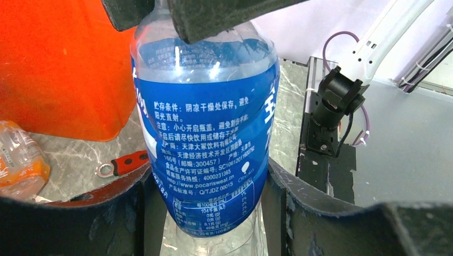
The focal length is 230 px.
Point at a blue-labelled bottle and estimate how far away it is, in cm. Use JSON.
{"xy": [207, 82], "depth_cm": 6.2}
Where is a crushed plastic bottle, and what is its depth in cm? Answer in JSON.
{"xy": [24, 167], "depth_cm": 36.7}
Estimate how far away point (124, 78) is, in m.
0.447
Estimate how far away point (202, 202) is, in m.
0.085
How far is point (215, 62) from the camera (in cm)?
6.3
